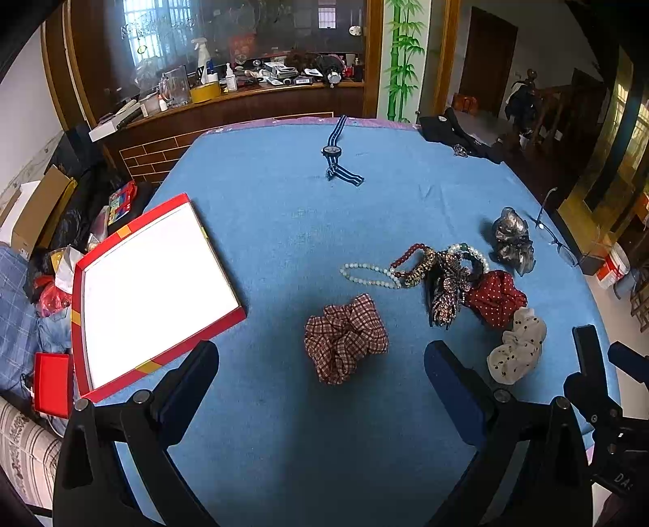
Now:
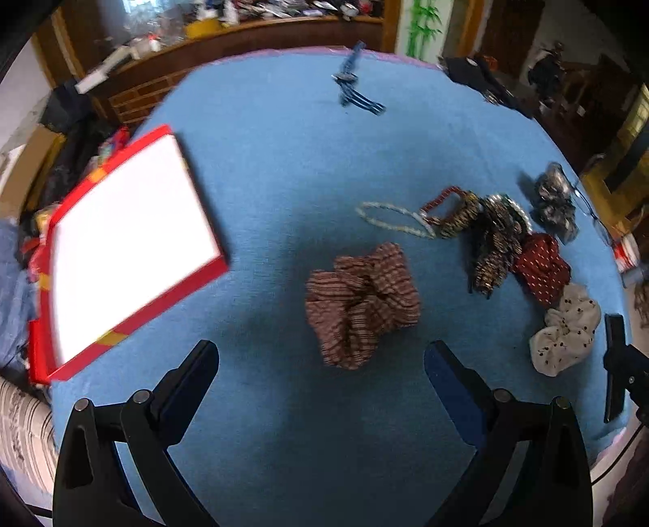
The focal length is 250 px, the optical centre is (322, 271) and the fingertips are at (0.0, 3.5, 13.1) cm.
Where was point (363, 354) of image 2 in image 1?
[345, 371]
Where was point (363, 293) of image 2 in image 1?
[343, 330]
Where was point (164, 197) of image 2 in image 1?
[188, 258]
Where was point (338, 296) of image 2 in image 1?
[326, 333]
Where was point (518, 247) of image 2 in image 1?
[468, 286]
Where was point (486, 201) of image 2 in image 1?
[441, 254]
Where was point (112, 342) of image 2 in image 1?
[148, 370]
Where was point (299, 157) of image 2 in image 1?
[294, 227]
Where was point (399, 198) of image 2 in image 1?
[373, 259]
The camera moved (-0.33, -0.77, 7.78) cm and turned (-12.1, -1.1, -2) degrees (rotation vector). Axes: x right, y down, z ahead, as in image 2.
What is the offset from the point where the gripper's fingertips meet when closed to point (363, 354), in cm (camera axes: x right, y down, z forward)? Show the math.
Same point in image 1: (345, 371)
Lens distortion: too large to triangulate
Estimated depth ~ 15.4 cm
Right of the camera ~ 2.7 cm
Down from the camera ~ 5.4 cm
Offset = (right, down, depth) - fingertips = (2.7, 5.4, 15.4) - (0.0, 3.5, 13.1) = (2.7, 1.9, 2.3) cm
Is that point where the fingertips would close? no
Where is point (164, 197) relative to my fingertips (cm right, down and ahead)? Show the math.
Same point in image 1: (188, 258)
Lens distortion: too large to triangulate
Estimated depth ~ 23.4 cm
Right of the camera ~ -18.0 cm
Down from the camera ~ -8.4 cm
Offset = (right, down, depth) - fingertips = (-18.0, -8.4, 23.4) - (0.0, 3.5, 13.1) = (-18.0, -11.9, 10.3) cm
Is that point where the fingertips would close? no
